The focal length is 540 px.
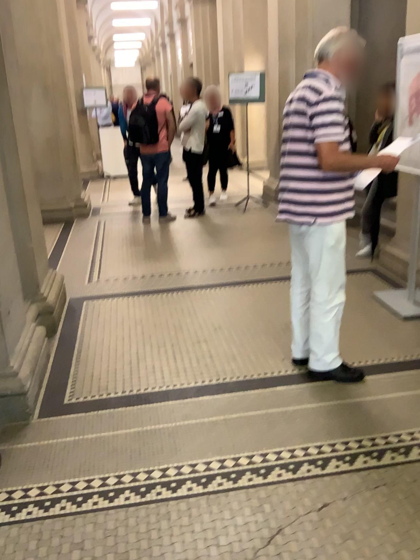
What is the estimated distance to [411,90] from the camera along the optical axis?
3.39 m

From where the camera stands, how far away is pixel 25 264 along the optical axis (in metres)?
3.40

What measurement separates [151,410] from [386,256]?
266 centimetres

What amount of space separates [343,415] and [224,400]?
0.60 metres

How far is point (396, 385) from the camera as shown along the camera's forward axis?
2.85 m

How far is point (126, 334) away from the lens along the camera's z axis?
3642 mm

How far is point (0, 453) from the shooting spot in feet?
8.05

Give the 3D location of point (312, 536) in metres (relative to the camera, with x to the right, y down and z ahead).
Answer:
(0.36, 0.91, 1.92)

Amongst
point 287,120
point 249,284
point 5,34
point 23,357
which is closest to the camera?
point 287,120

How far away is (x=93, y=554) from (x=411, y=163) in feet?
9.89

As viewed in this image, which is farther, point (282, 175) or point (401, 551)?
point (282, 175)

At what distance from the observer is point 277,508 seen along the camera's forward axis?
6.73 ft

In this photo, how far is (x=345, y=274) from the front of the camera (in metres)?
4.48

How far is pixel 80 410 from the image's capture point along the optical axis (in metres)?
2.79

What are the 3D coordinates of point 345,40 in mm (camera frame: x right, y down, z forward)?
(672, -1189, 2625)

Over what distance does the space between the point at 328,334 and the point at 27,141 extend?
2414 millimetres

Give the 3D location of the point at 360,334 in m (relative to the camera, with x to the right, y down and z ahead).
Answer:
(0.96, 0.35, 3.42)

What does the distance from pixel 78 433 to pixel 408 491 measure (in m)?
1.49

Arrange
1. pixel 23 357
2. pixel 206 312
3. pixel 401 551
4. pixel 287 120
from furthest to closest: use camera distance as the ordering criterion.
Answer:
pixel 206 312
pixel 23 357
pixel 287 120
pixel 401 551

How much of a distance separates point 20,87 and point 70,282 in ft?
5.56

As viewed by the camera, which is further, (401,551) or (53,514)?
(53,514)

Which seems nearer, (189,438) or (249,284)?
(189,438)

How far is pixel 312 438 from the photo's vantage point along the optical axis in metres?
2.45
